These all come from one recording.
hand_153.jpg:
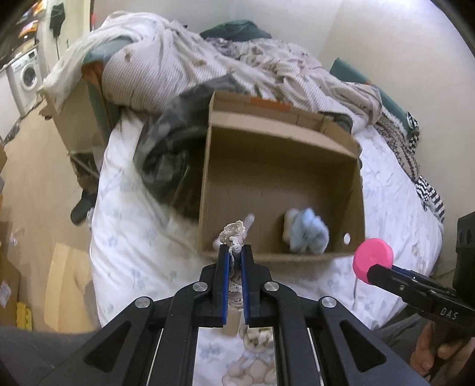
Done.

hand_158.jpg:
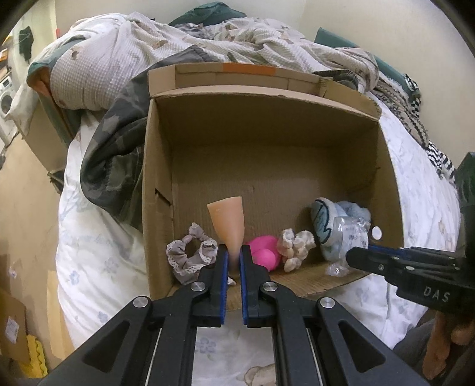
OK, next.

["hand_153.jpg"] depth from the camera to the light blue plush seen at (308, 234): 0.271 m.
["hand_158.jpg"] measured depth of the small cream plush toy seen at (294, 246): 0.196 m.
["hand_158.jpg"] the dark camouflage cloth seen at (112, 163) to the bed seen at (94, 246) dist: 0.117 m.
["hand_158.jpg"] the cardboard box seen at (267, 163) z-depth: 0.258 m.
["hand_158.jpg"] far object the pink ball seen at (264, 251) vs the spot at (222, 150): The spot at (222, 150).
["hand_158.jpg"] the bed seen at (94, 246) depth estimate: 0.192 m.
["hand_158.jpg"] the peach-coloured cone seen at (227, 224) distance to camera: 0.114 m.
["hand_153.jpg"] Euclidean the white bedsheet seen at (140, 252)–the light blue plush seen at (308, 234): 0.271 m.
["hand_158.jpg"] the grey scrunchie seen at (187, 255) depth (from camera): 0.189 m.
